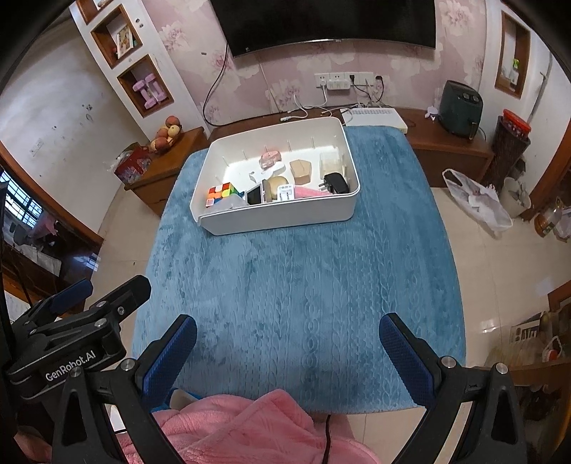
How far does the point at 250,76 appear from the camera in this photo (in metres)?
0.93

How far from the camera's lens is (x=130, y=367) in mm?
61

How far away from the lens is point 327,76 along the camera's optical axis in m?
0.91

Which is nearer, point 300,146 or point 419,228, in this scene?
point 419,228

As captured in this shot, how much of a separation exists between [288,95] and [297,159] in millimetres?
913

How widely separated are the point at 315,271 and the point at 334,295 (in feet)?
0.17

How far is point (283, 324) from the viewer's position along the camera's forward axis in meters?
0.34

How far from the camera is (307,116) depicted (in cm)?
107.0

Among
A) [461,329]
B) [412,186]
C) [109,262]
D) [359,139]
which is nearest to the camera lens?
[461,329]

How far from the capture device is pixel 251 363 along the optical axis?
1.043ft

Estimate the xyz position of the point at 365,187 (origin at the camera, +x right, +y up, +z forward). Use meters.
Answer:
(0.157, 0.130, 0.418)

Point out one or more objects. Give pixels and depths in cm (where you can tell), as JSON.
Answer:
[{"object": "white bin", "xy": [278, 218], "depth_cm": 38.1}, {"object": "black plug adapter", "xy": [335, 183], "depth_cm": 41.2}, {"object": "colourful puzzle cube", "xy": [221, 193]}, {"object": "blue-covered table", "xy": [296, 286], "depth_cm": 36.1}, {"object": "tan box", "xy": [301, 170], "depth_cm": 44.6}]

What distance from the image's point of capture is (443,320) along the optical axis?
278mm

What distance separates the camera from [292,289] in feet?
1.18

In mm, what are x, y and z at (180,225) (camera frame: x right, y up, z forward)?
(-260, 63, 484)

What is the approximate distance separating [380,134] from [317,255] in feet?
1.26

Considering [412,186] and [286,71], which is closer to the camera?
[412,186]

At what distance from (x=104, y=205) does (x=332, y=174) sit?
2.35 m
